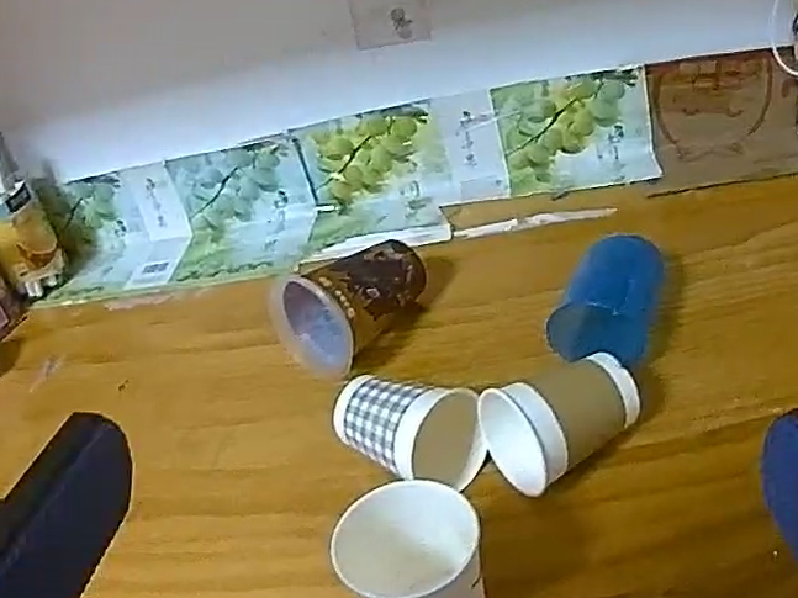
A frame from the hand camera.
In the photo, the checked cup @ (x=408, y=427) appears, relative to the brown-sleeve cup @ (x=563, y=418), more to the left.
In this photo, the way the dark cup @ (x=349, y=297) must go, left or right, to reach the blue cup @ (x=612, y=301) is right.
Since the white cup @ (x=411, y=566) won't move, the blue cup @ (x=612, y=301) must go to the left in the image to meet it.
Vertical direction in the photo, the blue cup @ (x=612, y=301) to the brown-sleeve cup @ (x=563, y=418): down.
